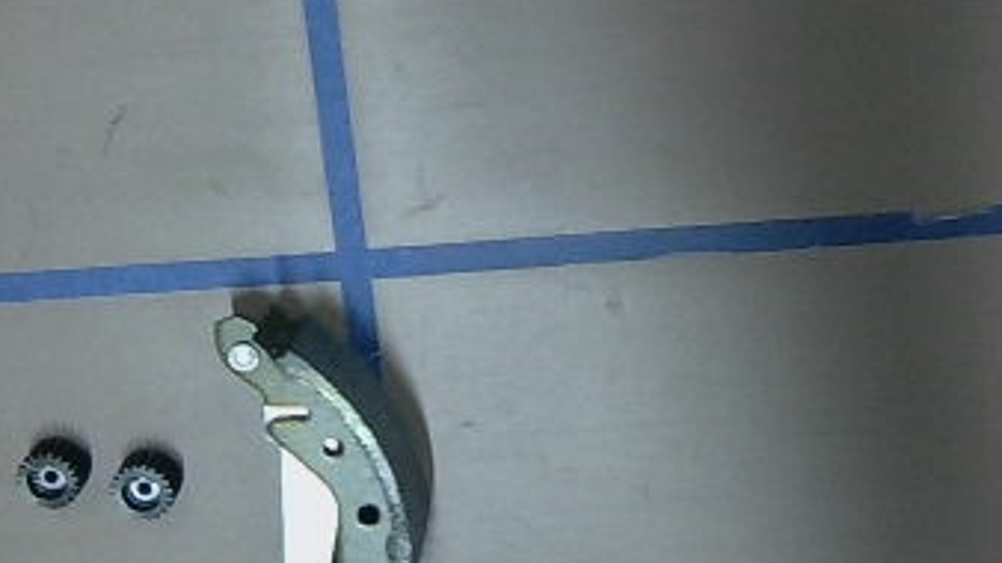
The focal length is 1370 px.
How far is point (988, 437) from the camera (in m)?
0.449
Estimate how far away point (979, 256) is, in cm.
43.2
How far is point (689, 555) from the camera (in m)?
0.465
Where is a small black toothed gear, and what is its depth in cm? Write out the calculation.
Position in the image: (54, 469)
Edges: (38, 502), (70, 439)
Size in pixels = √((70 - 38)² + (502 - 439)²) = 71 px
Actual size ≈ 2.3 cm
Depth = focal length · actual size / size in pixels = 1370 · 2.3 / 71 = 44.4 cm
